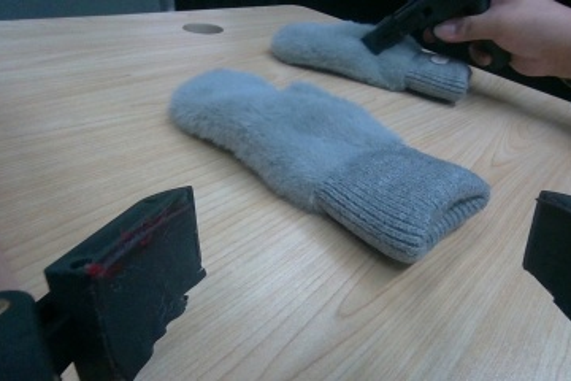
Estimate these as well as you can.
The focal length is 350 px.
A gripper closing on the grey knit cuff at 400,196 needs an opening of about 64 mm.
